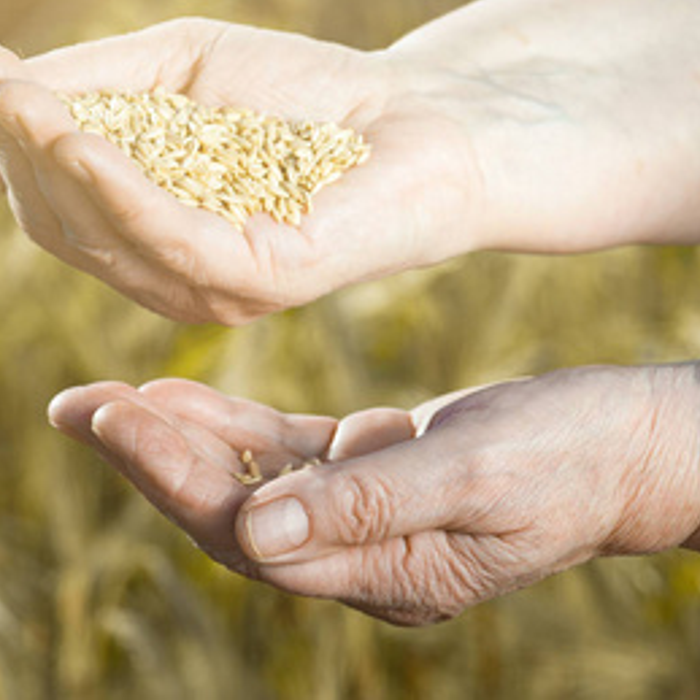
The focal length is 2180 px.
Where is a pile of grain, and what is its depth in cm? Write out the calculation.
Pixel: (222, 152)
Opposite edges: (74, 117), (339, 177)
Size in the image = √((339 - 74)² + (177 - 117)²) = 272 px
Real size ≈ 7.3 cm
Depth = focal length × real size / size in the image = 2180 × 7.3 / 272 = 58.5 cm
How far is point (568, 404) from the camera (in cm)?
51.4
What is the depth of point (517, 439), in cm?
50.7
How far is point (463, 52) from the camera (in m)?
0.627
